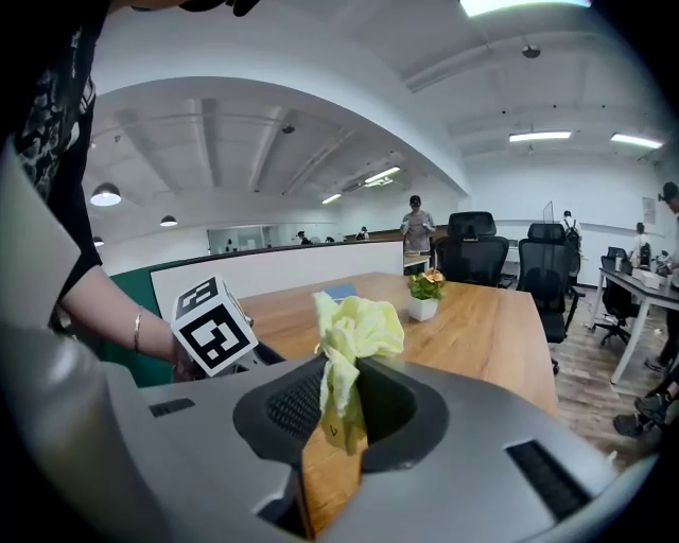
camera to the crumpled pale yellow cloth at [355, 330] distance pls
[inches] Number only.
4.2
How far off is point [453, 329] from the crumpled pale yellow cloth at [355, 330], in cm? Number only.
38.4
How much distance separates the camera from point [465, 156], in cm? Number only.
303.5
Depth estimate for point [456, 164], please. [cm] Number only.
269.1
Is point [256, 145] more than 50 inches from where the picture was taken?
Yes
